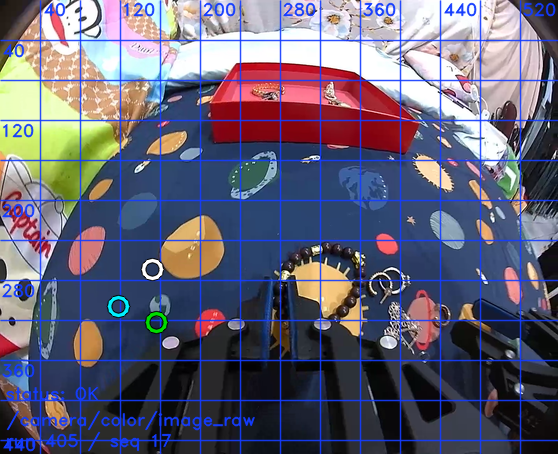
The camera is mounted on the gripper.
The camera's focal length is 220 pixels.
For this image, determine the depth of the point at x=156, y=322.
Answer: approx. 4.2 inches
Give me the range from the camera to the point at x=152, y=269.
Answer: approx. 5.0 inches
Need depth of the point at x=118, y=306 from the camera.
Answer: approx. 4.2 inches
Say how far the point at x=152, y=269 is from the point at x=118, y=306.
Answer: approx. 1.5 inches
